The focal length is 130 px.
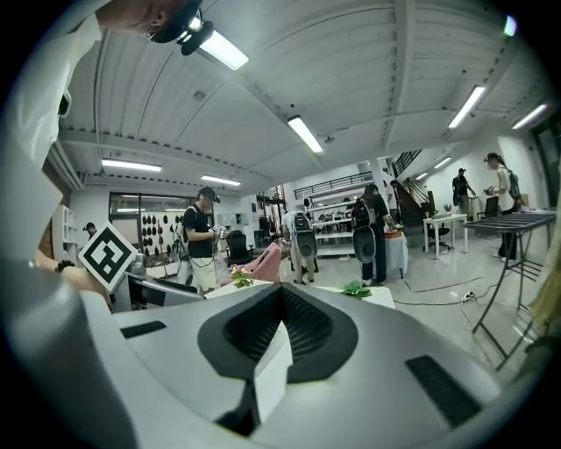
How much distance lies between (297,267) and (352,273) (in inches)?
44.38

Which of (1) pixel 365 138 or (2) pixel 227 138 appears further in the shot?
(1) pixel 365 138

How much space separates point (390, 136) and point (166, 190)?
666.3cm

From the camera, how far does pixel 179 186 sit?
12.584ft

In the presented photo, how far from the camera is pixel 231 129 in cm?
205.3

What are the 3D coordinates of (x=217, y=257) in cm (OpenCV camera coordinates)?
(-237.0, 137.0, 442.8)

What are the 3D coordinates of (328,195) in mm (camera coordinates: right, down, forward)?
(1340, -704, 3778)

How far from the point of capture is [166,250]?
3.436 meters

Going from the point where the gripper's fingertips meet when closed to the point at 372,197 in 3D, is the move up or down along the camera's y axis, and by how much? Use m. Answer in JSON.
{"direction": "up", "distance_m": 0.356}

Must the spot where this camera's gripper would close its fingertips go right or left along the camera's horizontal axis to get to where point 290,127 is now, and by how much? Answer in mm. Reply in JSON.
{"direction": "right", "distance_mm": 138}

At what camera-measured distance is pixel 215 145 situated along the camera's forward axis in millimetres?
2383

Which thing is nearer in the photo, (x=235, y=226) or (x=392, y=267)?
(x=392, y=267)

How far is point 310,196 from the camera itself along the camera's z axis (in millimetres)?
3863

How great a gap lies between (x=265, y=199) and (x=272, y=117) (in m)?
3.949

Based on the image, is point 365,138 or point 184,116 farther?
point 365,138

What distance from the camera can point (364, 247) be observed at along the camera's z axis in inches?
62.16

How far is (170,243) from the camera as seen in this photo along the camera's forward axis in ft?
11.736

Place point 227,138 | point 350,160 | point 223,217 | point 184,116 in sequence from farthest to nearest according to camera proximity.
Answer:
point 223,217 > point 350,160 > point 227,138 > point 184,116

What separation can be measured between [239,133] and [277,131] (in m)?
0.732

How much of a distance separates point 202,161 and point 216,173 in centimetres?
97.0

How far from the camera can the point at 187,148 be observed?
223.3cm

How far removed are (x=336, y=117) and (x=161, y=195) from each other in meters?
5.407

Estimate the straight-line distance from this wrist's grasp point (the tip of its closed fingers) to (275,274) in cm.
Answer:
148.4

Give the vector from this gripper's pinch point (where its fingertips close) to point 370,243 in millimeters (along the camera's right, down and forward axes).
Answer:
(1131, 252, 1406)

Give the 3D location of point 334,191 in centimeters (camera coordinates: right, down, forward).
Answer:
(142.8, -78.3, 350.6)

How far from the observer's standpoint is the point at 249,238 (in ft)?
17.503

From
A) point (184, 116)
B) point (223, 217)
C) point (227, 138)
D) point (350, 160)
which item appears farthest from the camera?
point (223, 217)
